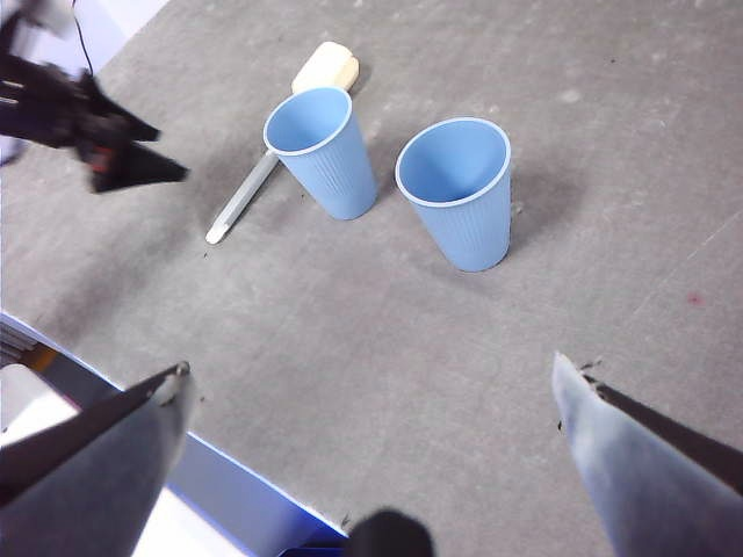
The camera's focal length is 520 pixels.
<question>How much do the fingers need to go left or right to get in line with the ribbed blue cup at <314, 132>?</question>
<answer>left 61 millimetres</answer>
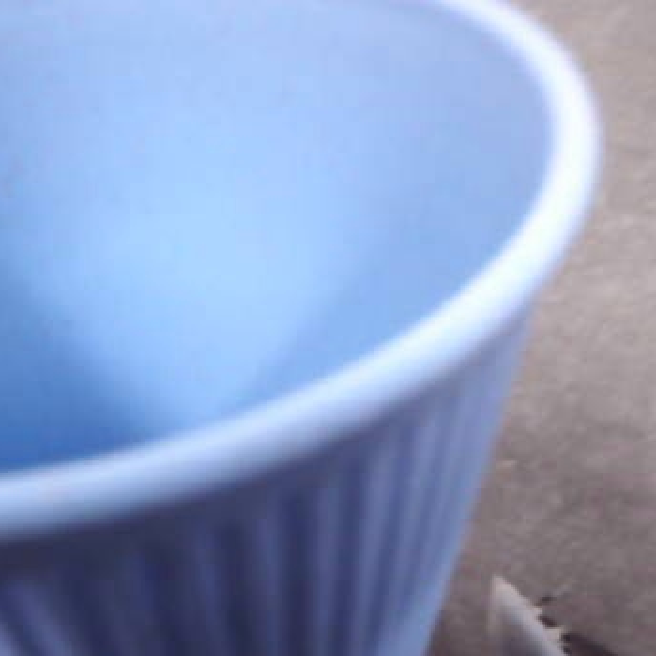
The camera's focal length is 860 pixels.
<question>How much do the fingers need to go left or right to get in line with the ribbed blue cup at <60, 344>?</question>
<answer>left 23 millimetres</answer>
